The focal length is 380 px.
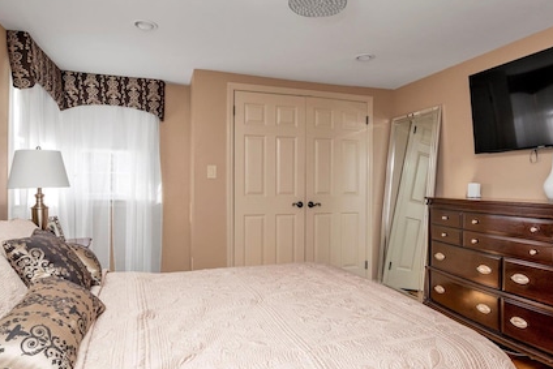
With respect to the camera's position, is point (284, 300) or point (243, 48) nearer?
point (284, 300)

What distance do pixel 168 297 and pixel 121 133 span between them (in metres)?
2.85

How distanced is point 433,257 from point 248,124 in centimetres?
223

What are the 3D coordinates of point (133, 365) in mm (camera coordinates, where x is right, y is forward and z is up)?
(-433, 1179, -553)

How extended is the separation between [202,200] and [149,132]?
44.0 inches

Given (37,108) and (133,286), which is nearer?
(133,286)

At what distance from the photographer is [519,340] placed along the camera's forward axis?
7.65 ft

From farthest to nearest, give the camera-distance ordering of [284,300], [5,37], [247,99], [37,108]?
[247,99]
[37,108]
[5,37]
[284,300]

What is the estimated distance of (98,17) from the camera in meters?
2.65

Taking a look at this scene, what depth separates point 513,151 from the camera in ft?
9.66

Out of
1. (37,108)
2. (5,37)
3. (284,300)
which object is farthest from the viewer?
(37,108)

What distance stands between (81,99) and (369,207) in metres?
3.38

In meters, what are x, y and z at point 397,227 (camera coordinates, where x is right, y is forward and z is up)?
(1.39, 4.23, -0.49)

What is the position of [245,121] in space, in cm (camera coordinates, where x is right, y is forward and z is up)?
(-31, 398, 66)

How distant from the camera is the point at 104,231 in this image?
417cm

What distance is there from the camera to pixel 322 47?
3162mm

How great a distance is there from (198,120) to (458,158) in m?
2.57

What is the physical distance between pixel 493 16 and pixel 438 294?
215 cm

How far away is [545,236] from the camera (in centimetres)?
219

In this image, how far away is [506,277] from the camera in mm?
2425

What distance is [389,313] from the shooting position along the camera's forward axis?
162 centimetres

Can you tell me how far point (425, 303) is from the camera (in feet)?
10.5
